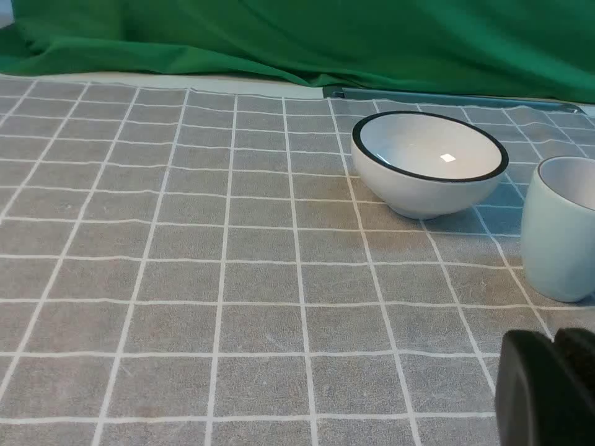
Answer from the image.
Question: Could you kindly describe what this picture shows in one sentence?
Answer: A white bowl with a dark rim and a pale blue cup sit on a grey surface with a grid of white lines, with cloth draped behind and part of a black object at the lower right.

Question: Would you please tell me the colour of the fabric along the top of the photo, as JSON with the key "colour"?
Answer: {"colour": "green"}

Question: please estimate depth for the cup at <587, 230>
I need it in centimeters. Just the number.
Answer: 30.8

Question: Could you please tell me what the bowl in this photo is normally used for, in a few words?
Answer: Holding or serving food

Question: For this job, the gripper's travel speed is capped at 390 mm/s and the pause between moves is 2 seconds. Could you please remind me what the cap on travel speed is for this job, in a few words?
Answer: 390 mm/s

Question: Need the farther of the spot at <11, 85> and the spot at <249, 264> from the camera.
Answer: spot at <11, 85>

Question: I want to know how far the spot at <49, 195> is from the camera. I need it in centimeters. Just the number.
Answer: 40.2

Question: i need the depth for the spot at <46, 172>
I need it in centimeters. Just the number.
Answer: 42.6

